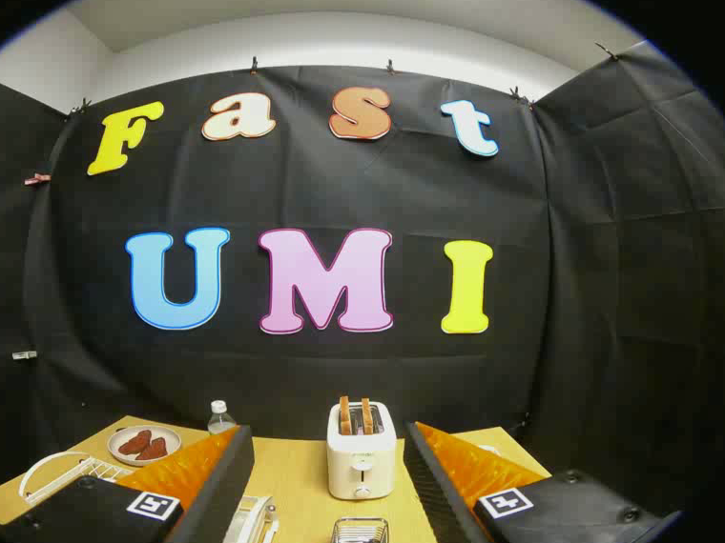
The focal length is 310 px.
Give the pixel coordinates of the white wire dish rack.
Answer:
(97, 468)

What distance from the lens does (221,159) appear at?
0.771 meters

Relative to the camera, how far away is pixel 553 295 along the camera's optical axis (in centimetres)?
92.1

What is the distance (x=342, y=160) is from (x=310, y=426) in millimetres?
850

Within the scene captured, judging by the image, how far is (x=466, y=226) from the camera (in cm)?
88.3

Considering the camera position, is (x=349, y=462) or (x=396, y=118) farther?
(x=396, y=118)

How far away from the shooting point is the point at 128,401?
2.173 ft

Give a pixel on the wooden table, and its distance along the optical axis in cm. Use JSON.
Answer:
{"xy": [297, 480], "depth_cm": 48.9}

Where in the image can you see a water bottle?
[219, 416]

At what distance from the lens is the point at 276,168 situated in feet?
2.608

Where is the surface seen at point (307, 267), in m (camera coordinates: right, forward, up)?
(-0.137, 0.776, 0.014)

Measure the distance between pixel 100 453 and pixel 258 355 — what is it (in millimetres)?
534

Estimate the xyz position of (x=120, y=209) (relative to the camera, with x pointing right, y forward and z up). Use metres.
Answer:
(-0.702, 0.705, 0.240)

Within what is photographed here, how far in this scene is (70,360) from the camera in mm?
617

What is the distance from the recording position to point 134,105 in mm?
744

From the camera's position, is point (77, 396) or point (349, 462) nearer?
point (349, 462)

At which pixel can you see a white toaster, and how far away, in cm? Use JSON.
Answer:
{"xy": [362, 449], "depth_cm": 42.8}

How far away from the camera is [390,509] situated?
15.86 inches

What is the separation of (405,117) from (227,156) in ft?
1.854

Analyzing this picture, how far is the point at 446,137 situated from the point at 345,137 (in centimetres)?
33.1
